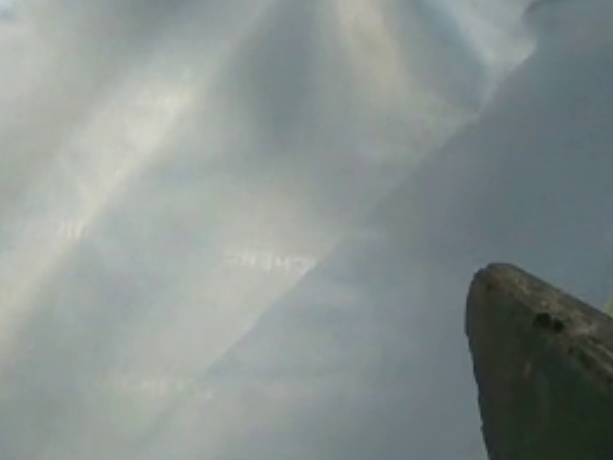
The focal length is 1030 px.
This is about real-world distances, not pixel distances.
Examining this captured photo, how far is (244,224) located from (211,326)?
36 millimetres

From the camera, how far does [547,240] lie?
33.2 centimetres

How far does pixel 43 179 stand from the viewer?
0.325m

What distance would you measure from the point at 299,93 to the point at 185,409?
11.4cm

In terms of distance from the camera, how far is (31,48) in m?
0.341

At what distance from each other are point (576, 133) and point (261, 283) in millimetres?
118

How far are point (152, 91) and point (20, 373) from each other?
102mm

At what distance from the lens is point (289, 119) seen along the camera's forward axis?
14.06 inches

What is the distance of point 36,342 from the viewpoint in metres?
0.312

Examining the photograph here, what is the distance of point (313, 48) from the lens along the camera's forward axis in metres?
0.361

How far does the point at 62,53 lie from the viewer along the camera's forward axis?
0.342 metres

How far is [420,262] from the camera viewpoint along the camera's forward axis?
36.3cm

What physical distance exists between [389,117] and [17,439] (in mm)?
170

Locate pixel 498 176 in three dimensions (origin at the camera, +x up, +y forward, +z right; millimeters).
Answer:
(19, 373, 66)

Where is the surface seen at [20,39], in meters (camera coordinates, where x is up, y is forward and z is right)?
(0.066, 0.341, -0.099)

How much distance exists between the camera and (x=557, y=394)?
12.0 cm

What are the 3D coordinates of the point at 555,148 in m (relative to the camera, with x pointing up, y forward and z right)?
(0.029, 0.362, 0.084)
